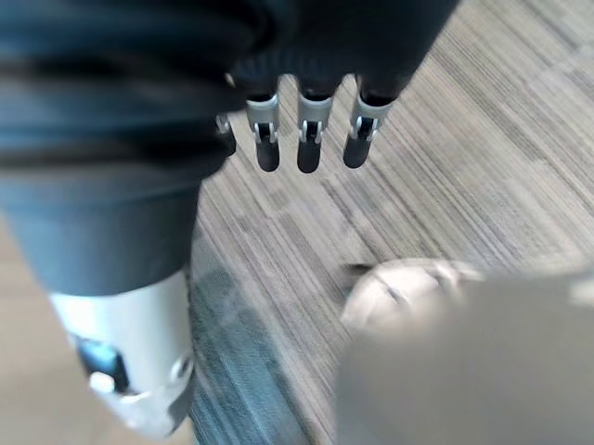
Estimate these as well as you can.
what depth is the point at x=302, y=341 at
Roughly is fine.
22 inches
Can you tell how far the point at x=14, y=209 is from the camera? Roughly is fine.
2 inches
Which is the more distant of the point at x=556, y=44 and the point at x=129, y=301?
the point at x=556, y=44
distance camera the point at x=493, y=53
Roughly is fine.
25 inches
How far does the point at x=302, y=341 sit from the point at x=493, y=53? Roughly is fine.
31 inches
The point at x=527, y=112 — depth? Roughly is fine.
24 inches
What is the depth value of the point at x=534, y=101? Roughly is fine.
24 inches
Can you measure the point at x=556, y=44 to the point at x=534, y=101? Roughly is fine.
7 inches
